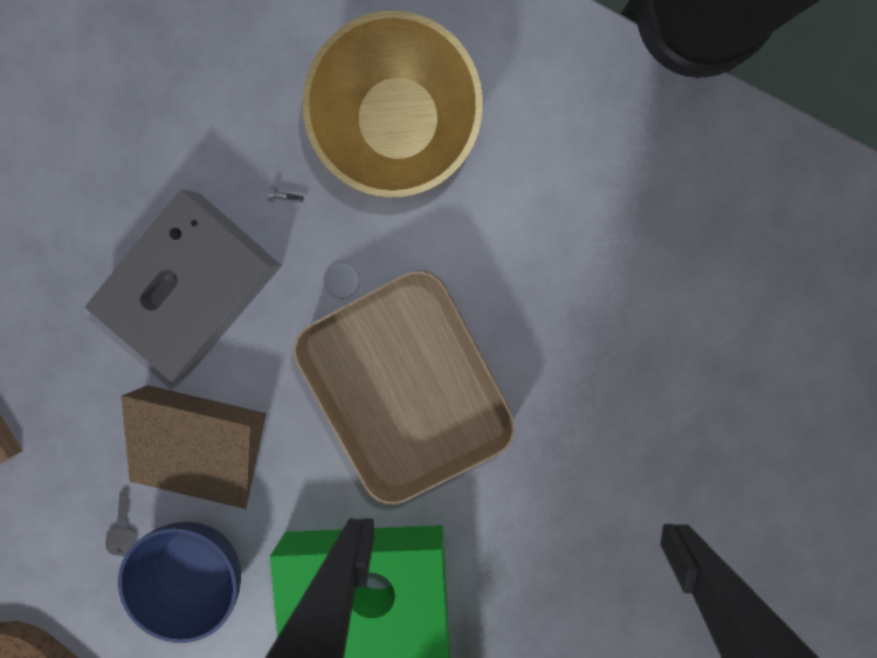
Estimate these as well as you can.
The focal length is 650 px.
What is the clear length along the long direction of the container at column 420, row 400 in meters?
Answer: 0.135
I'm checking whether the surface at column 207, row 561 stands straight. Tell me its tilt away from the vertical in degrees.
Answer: 90
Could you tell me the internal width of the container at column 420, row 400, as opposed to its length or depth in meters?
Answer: 0.110
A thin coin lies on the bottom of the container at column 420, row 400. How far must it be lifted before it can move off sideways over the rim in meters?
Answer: 0.034
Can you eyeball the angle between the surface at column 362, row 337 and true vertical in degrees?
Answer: 90
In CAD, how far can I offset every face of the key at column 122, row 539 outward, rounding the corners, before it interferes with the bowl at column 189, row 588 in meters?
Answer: 0.017
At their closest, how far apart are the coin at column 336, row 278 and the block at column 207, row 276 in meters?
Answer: 0.031
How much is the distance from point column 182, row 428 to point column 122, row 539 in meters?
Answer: 0.116
